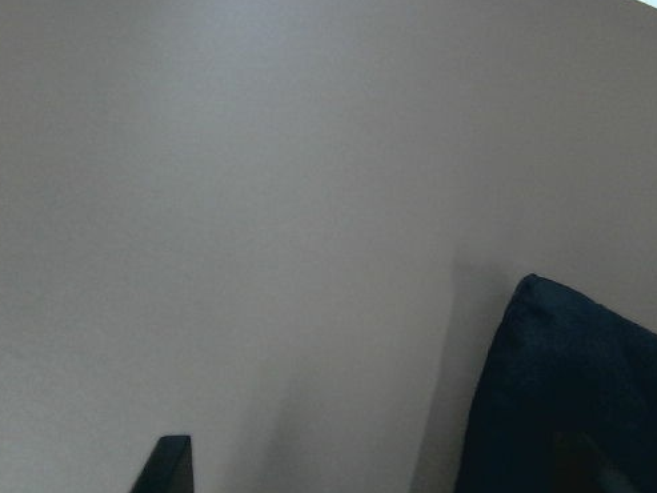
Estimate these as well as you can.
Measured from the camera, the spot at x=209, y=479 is 20.5 cm away.
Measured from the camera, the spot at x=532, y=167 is 28.0 cm away.
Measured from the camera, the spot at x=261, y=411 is 21.7 cm away.
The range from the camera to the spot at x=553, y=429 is 22.3 cm.
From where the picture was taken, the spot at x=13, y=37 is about 24.8 cm away.
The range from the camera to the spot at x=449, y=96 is 28.3 cm.
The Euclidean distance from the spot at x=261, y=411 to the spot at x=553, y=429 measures 10.3 cm.
